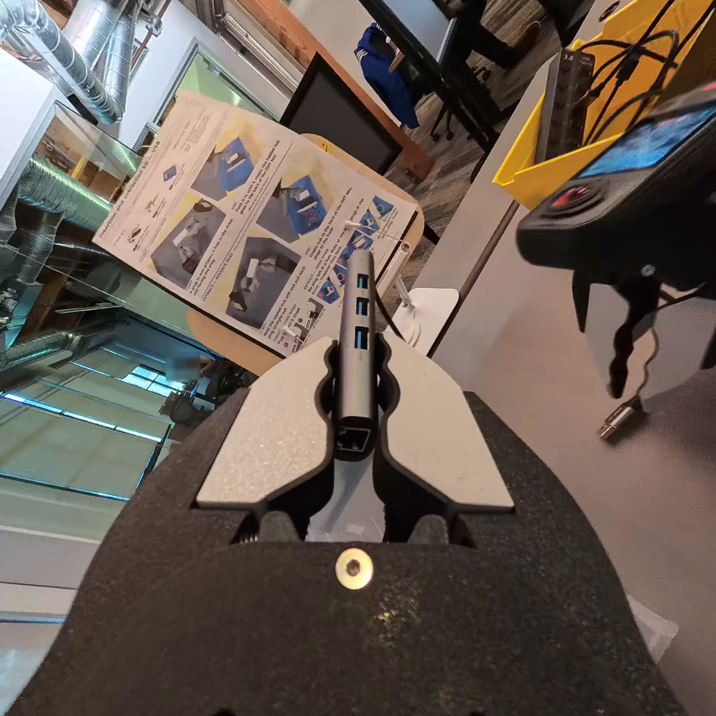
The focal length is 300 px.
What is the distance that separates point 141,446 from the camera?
4559 mm

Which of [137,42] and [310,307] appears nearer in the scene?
[310,307]

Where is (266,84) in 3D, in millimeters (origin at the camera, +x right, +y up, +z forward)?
(-1024, 3071, 3372)

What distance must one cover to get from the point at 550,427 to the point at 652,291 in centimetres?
15.3

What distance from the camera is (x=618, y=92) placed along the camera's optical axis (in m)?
0.39

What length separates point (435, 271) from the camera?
0.60 m

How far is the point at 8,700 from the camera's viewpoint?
1767 mm

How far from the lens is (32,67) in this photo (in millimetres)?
2166

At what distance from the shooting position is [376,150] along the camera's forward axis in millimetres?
884

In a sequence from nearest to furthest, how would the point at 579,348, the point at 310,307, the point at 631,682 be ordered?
the point at 631,682, the point at 579,348, the point at 310,307

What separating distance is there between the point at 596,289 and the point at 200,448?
0.841 ft

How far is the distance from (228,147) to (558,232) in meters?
0.48

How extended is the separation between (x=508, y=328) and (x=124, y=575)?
42.6 cm

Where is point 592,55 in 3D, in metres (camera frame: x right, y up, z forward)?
(0.287, 0.371, 0.368)

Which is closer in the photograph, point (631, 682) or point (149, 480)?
point (631, 682)

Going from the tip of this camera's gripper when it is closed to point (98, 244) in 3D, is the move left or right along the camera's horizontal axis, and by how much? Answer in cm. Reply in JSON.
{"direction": "left", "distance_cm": 40.6}

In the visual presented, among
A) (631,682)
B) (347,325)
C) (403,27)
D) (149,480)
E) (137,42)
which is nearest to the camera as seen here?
(631,682)

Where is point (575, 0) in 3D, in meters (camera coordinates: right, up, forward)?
(0.639, 1.051, 0.884)

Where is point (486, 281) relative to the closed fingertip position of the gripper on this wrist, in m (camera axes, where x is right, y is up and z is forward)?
(0.203, 0.112, 0.327)

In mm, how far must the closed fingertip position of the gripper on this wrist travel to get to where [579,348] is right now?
285

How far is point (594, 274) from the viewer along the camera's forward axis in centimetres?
20.8

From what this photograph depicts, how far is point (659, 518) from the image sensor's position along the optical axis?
21.3cm

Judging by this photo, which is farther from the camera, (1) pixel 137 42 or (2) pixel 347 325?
(1) pixel 137 42

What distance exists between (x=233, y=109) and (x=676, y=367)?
0.59 meters

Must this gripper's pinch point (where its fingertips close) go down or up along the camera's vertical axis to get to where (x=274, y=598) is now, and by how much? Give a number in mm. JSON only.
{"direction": "down", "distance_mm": 45}

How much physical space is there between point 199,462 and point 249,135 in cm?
51.3

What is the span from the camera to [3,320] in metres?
3.01
